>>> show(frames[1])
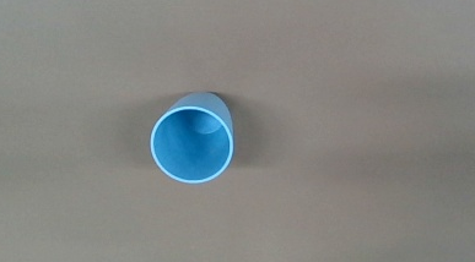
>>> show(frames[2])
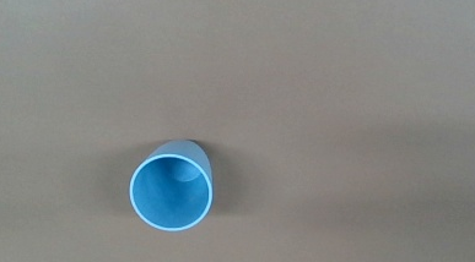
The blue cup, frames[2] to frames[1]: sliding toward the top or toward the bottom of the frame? Toward the top
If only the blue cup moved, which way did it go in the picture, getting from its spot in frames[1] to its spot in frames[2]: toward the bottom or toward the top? Toward the bottom
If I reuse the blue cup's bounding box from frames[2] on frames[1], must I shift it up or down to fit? Up
